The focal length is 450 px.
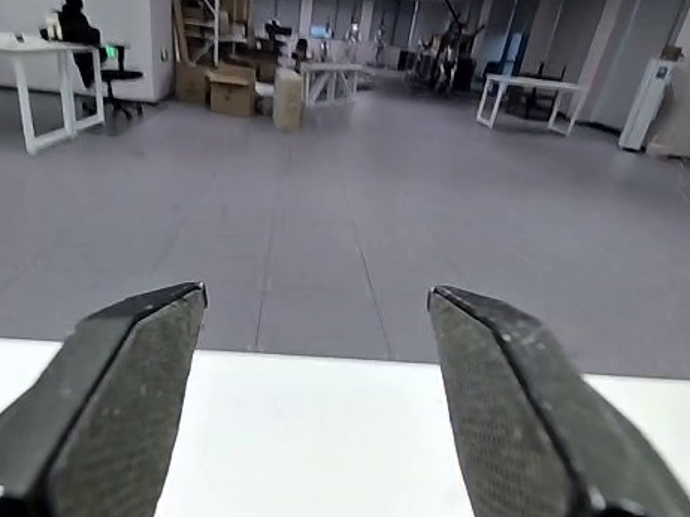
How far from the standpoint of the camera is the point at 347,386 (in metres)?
0.409

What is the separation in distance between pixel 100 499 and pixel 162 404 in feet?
0.068

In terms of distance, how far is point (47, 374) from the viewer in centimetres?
6.0

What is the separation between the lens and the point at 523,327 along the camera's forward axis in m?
0.073

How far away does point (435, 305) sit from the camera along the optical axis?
0.326 feet

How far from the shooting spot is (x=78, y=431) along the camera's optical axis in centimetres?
5.3

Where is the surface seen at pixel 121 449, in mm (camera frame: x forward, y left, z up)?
(62, 32, -27)

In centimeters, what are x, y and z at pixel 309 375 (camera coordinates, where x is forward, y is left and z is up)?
(41.4, 3.3, -10.9)

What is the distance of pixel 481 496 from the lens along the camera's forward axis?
0.073m

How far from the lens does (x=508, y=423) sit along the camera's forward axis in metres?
0.065

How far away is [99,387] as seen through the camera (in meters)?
0.058

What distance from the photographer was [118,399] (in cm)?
6.2

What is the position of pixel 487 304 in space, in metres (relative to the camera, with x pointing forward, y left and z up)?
(0.082, -0.026, -0.008)
